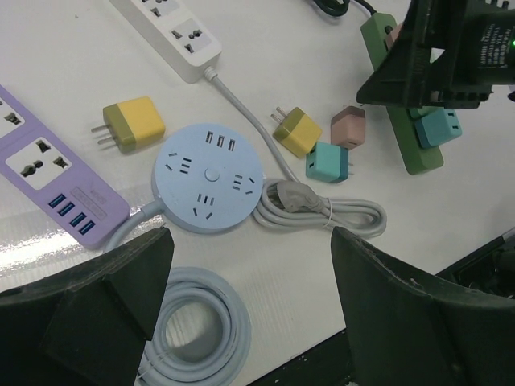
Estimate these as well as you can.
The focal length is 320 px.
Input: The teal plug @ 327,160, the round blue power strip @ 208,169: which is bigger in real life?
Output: round blue power strip
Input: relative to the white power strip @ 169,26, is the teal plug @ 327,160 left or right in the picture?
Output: right
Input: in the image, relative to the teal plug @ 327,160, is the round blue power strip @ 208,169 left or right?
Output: left
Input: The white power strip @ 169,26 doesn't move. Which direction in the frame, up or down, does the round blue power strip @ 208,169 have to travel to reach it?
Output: up
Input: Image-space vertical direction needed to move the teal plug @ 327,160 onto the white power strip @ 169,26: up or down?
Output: up
